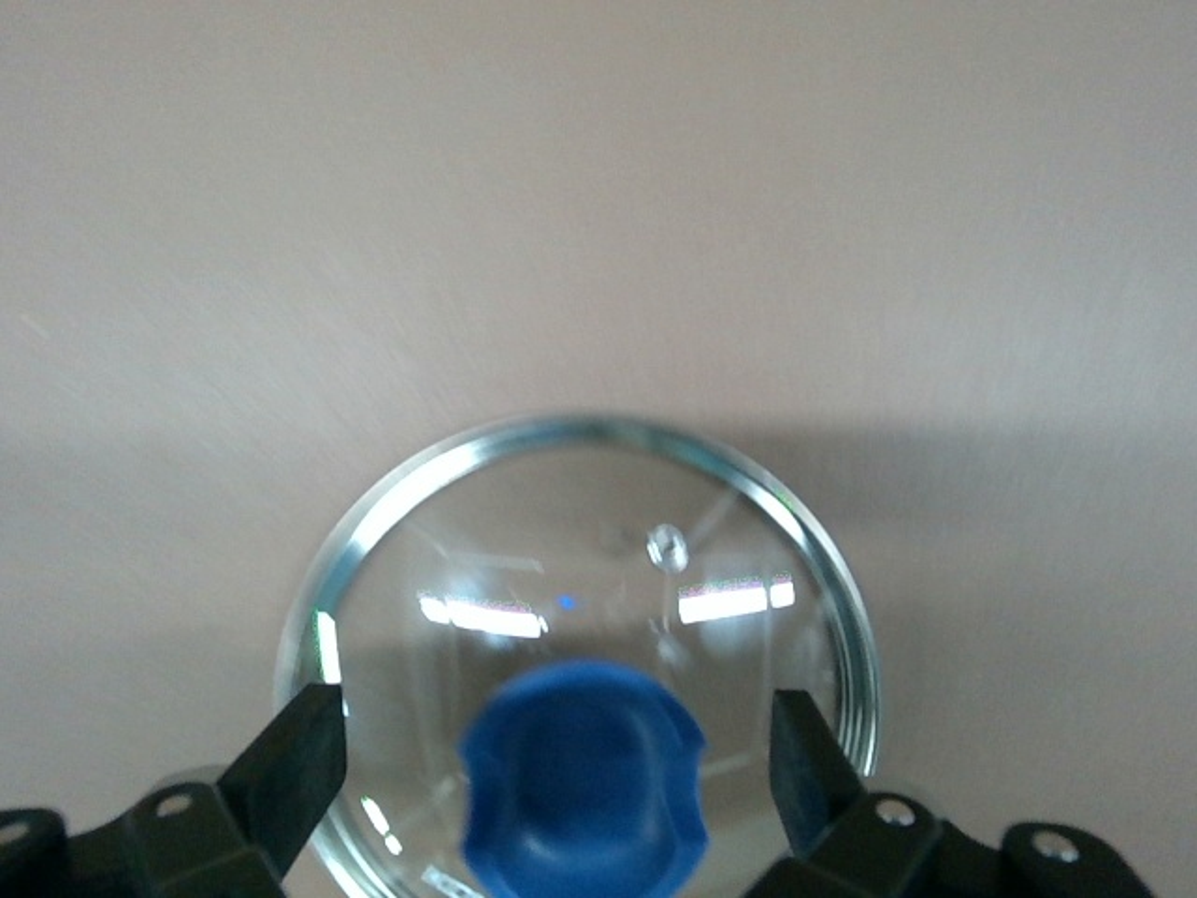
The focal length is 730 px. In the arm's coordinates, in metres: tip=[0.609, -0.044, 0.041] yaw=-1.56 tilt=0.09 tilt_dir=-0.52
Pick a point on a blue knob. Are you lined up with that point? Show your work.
Blue knob: pixel (580, 756)
Going straight down, the gripper lands at: (558, 731)
Gap right in the image ≈ 0.005 m
Gap up in the image ≈ -0.004 m
Image right, in the arm's axes = (cos(yaw), sin(yaw)) = (cos(-1.56), sin(-1.56)) = (0.011, -1.000)
Image up, in the arm's axes = (-sin(yaw), cos(yaw)) = (1.000, 0.011)
Move = gap right × image right + gap up × image up = 0.005 × (0.011, -1.000) + (-0.004) × (1.000, 0.011) = (-0.004, -0.005) m
New position = tip + move = (0.609, -0.044) + (-0.004, -0.005) = (0.605, -0.049) m
Length of the move = √((-0.004)² + (-0.005)²) = 0.006 m
Lined up (within 0.02 m)? 0.006 < 0.02, so yes
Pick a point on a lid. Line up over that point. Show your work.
Lid: pixel (530, 547)
Going straight down, the gripper lands at: (558, 731)
Gap right in the image ≈ -0.009 m
Gap up in the image ≈ 0.036 m
Image right, in the arm's axes = (cos(yaw), sin(yaw)) = (cos(-1.56), sin(-1.56)) = (0.011, -1.000)
Image up, in the arm's axes = (-sin(yaw), cos(yaw)) = (1.000, 0.011)
Move = gap right × image right + gap up × image up = -0.009 × (0.011, -1.000) + 0.036 × (1.000, 0.011) = (0.036, 0.009) m
New position = tip + move = (0.609, -0.044) + (0.036, 0.009) = (0.645, -0.035) m
Length of the move = √(0.036² + 0.009²) = 0.037 m
Lined up before the move (within 0.02 m)? 0.037 ≥ 0.02, so no
